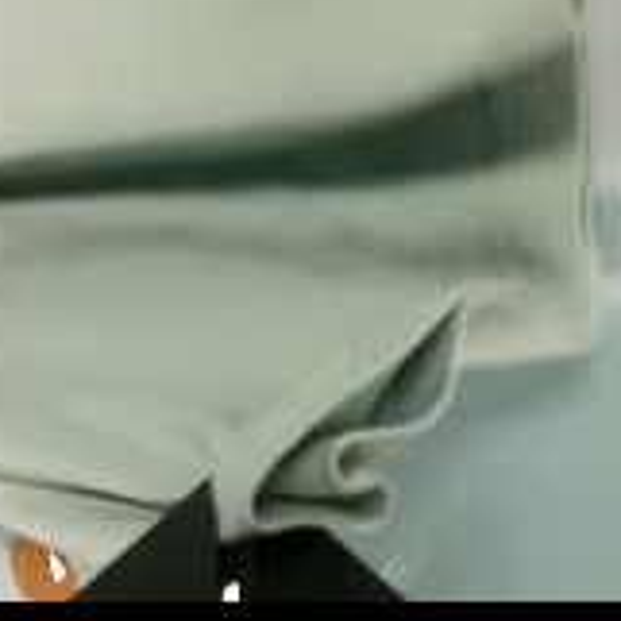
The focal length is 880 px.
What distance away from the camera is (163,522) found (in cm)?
16.0

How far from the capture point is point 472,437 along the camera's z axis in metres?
0.240

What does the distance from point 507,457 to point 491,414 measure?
12 millimetres

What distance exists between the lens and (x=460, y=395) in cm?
23.9

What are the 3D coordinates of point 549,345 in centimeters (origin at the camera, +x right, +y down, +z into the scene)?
(5.9, 0.9, 22.4)

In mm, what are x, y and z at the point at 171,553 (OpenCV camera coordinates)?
(-23, 41, 145)

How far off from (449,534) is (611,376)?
6.6 cm

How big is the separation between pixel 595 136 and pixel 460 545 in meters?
0.116

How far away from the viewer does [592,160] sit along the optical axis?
0.210 meters

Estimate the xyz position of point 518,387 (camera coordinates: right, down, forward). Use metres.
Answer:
(0.053, 0.020, 0.231)

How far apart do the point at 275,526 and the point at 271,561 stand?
0.54 inches

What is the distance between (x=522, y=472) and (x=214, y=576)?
0.114 m

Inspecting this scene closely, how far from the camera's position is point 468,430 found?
0.789 ft

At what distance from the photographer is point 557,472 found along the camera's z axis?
0.761 ft

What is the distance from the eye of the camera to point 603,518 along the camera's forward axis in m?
0.229

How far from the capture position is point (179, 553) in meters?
0.146

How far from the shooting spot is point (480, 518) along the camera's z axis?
0.246 meters
